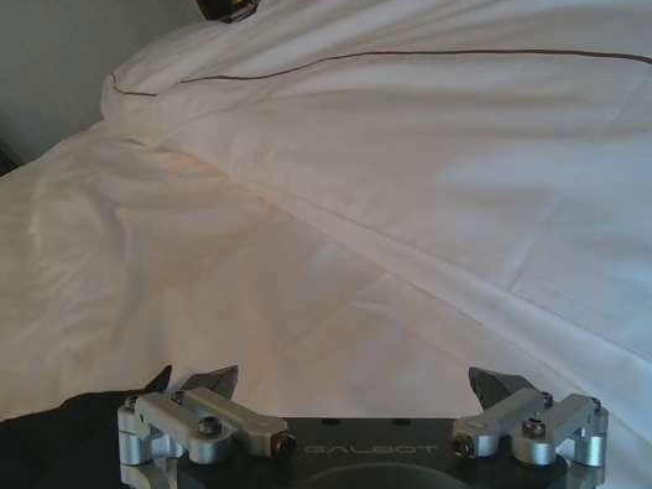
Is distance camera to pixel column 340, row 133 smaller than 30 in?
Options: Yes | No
Yes
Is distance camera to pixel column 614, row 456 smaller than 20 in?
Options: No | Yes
Yes
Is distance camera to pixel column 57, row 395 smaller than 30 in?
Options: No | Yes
Yes
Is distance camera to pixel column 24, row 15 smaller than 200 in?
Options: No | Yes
Yes
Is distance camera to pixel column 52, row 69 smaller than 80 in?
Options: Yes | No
No
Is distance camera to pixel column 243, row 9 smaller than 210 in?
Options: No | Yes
Yes
